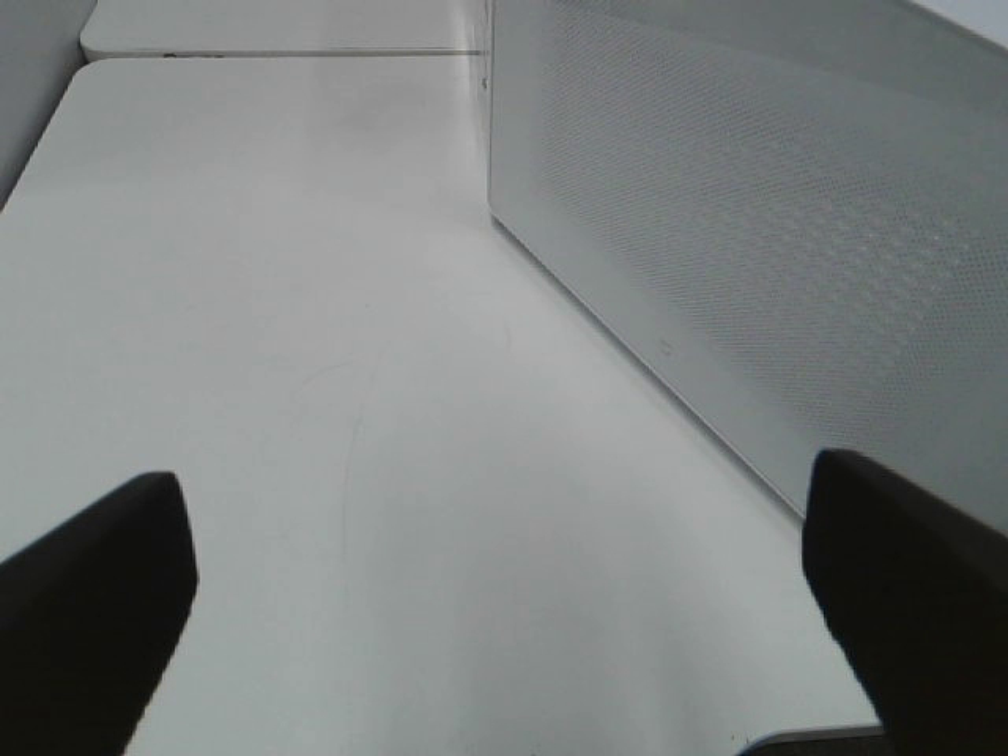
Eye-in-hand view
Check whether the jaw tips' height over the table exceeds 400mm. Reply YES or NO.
NO

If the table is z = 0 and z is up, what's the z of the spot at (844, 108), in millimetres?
209

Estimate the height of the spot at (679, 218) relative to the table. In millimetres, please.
118

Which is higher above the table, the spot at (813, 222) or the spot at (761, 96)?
spot at (761, 96)

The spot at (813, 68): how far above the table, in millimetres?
216

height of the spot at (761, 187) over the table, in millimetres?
161

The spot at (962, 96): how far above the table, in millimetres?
232

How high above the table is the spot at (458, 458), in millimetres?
0

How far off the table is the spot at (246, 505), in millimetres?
0

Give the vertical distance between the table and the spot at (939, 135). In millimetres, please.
217

